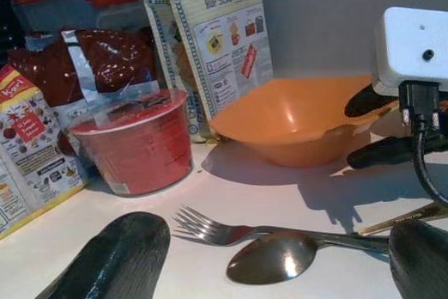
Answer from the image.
In a left-right flipped copy of this picture, which side would the spoon at [271, 258] be on relative to the red cup at [134, 137], right or left? Answer: left
An arrow drawn on the photo from the fork at [206, 228] to the red cup at [134, 137] points which way horizontally, right or left? Answer: left
